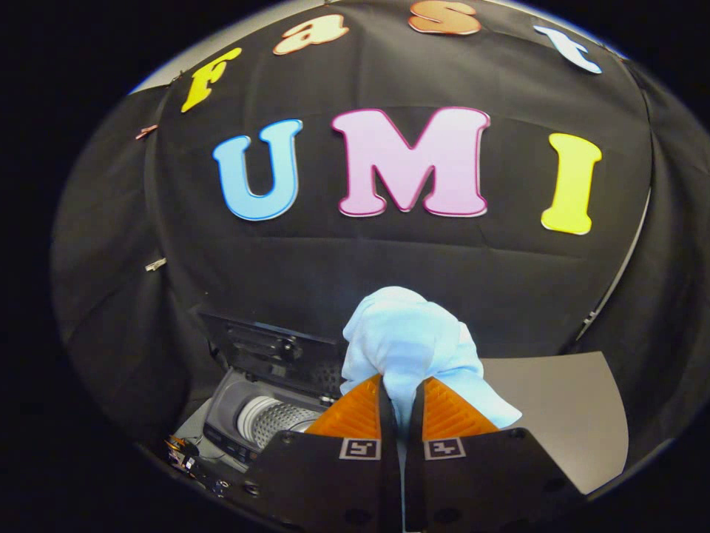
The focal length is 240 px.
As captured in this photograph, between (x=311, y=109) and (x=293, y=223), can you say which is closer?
(x=311, y=109)

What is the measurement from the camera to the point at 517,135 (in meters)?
0.373

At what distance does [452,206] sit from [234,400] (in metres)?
0.780

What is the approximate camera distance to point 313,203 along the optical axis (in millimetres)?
606

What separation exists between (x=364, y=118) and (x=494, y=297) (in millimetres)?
630

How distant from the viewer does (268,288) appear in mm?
788

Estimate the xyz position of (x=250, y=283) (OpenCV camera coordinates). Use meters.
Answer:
(-0.373, 0.062, 0.802)

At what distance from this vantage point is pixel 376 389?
0.378ft

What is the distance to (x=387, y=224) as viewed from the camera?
58.0 centimetres

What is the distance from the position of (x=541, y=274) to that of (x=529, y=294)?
7.7 centimetres

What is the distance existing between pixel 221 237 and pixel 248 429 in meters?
0.674

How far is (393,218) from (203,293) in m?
0.893

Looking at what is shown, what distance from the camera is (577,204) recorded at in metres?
0.385

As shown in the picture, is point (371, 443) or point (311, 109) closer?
point (371, 443)

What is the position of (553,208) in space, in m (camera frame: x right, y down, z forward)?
(0.458, -0.170, 0.417)

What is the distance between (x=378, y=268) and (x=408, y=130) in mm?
405

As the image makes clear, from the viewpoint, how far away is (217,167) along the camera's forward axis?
2.053ft

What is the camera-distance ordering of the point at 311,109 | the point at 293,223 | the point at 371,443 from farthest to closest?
1. the point at 293,223
2. the point at 311,109
3. the point at 371,443

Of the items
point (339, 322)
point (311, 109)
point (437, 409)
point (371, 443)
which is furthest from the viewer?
point (339, 322)

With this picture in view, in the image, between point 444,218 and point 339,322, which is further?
point 339,322

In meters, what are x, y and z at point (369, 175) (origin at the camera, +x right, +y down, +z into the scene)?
(0.025, -0.244, 0.534)

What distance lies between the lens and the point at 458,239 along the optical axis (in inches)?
21.23

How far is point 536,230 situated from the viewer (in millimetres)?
458
